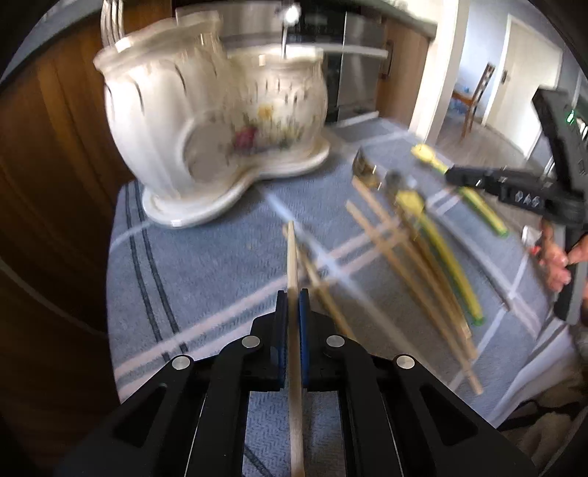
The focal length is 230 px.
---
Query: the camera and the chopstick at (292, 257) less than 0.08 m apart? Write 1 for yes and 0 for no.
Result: 0
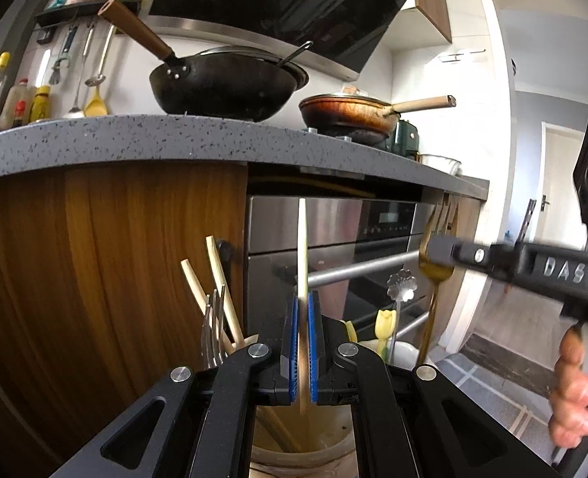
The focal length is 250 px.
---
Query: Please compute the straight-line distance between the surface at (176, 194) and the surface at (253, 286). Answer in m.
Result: Around 0.163 m.
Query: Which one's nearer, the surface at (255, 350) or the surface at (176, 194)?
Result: That's the surface at (255, 350).
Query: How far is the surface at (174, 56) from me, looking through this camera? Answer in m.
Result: 0.319 m, roughly.
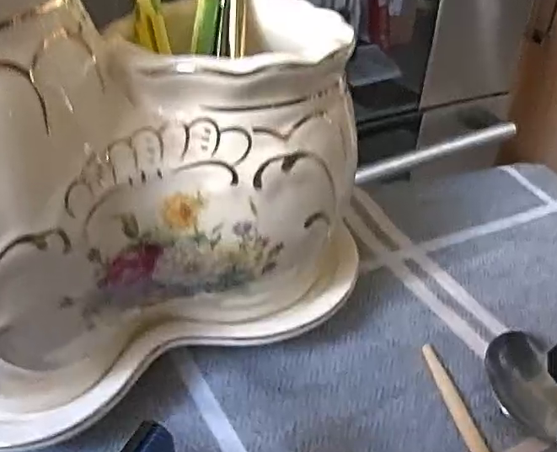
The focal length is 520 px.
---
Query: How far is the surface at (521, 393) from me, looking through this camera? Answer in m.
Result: 0.175 m from the camera.
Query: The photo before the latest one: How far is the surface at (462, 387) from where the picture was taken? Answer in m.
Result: It's about 0.246 m away.
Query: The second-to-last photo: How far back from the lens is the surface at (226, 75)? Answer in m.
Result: I'd say 0.381 m.
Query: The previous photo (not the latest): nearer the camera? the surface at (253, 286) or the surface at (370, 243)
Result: Closer: the surface at (253, 286)
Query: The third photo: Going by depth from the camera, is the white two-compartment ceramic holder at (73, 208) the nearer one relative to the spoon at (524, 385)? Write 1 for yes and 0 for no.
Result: 1
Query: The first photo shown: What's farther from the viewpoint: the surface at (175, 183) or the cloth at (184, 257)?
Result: The cloth at (184, 257) sits farther back.
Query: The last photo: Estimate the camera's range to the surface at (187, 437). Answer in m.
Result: That's 0.172 m.
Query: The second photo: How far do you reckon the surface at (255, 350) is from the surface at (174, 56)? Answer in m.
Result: They're about 0.474 m apart.
